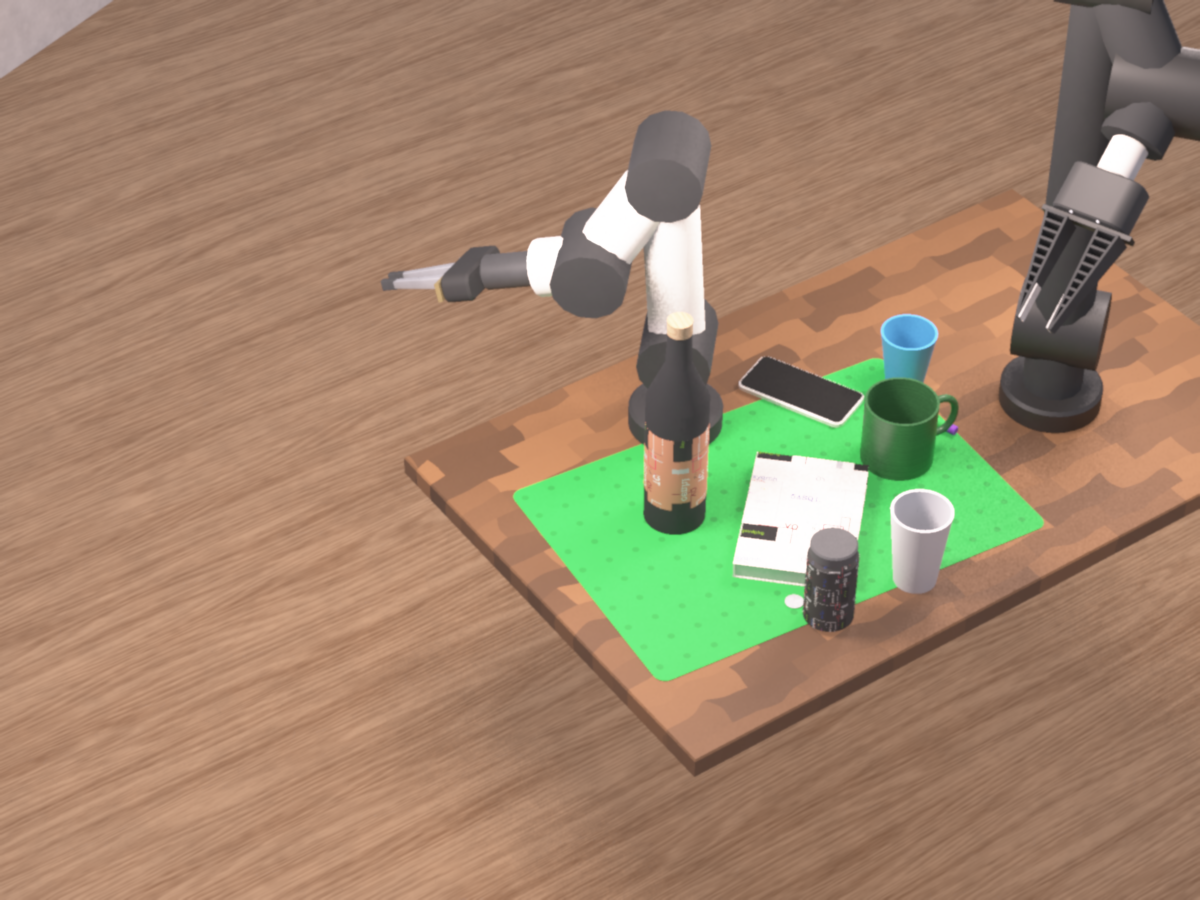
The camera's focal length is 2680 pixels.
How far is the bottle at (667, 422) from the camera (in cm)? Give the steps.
Physical size ≈ 7.3 cm
Edge pixels: (645, 422), (708, 424)
Size in pixels = √((708 - 645)² + (424 - 422)²) = 63 px
Depth = focal length × physical size / size in pixels = 2680 × 7.3 / 63 = 310.5 cm
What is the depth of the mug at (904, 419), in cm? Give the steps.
Physical size ≈ 12.9 cm
Edge pixels: (879, 476), (921, 382)
Size in pixels = √((921 - 879)² + (476 - 382)²) = 103 px
Depth = focal length × physical size / size in pixels = 2680 × 12.9 / 103 = 335.7 cm
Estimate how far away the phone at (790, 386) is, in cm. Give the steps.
Physical size ≈ 14.9 cm
Edge pixels: (749, 370), (853, 412)
Size in pixels = √((853 - 749)² + (412 - 370)²) = 112 px
Depth = focal length × physical size / size in pixels = 2680 × 14.9 / 112 = 356.5 cm
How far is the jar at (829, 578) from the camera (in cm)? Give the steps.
Physical size ≈ 5.8 cm
Edge pixels: (805, 577), (856, 581)
Size in pixels = √((856 - 805)² + (581 - 577)²) = 51 px
Depth = focal length × physical size / size in pixels = 2680 × 5.8 / 51 = 304.8 cm
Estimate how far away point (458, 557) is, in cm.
418.8
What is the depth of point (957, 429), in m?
3.357
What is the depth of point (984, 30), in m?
5.322
